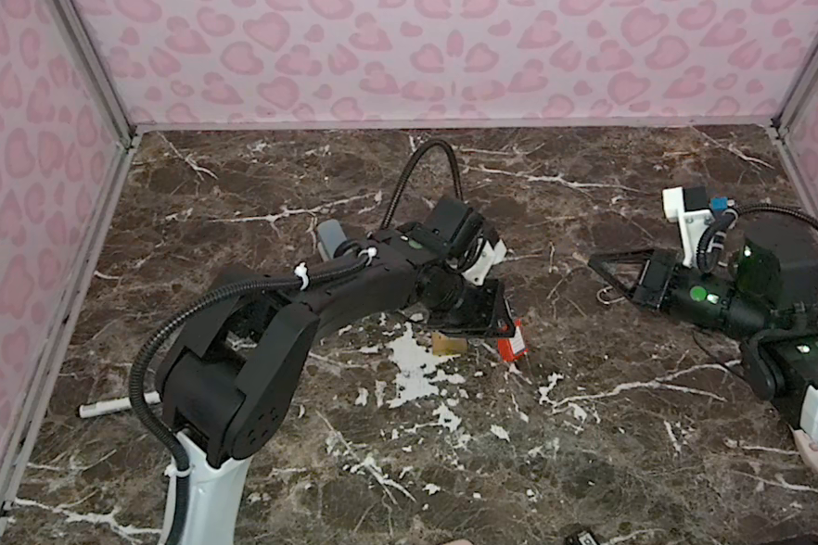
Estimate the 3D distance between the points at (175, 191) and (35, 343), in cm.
30.3
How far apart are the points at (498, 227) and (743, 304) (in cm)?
46.1
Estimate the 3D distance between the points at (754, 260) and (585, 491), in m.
0.379
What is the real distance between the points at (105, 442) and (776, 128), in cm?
119.3
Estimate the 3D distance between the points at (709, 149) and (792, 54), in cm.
20.2
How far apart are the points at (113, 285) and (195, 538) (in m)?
0.530
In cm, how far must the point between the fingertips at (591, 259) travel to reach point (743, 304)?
16.9
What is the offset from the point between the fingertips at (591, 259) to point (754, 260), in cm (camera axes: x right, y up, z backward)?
11.1, 1.5, 15.3
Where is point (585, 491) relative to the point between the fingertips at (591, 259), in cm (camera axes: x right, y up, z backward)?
0.6, -28.6, -5.1
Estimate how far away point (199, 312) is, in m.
0.483
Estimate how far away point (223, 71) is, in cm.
117.6
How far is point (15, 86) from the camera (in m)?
0.968
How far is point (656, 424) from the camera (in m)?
0.890
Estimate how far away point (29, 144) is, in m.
1.002
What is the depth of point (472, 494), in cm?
83.6
